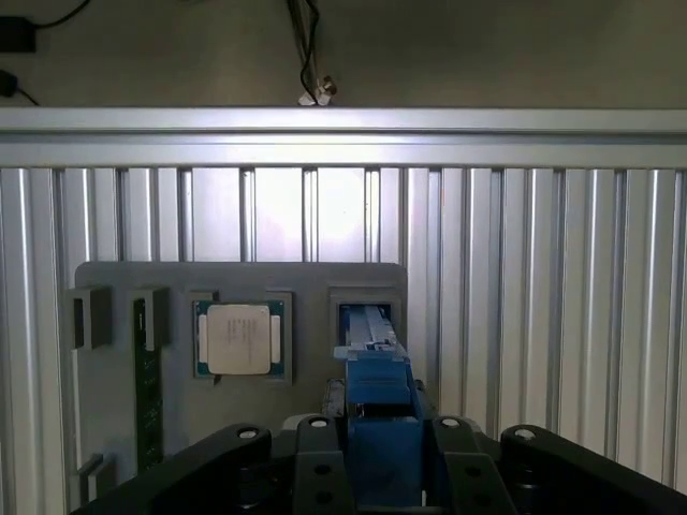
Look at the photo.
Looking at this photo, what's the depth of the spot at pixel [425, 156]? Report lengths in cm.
26.7

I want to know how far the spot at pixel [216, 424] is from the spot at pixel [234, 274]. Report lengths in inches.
3.8

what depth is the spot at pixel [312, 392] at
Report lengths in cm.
26.5

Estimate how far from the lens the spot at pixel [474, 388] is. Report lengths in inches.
10.8

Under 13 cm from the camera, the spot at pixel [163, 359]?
No

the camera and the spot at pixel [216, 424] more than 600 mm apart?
No

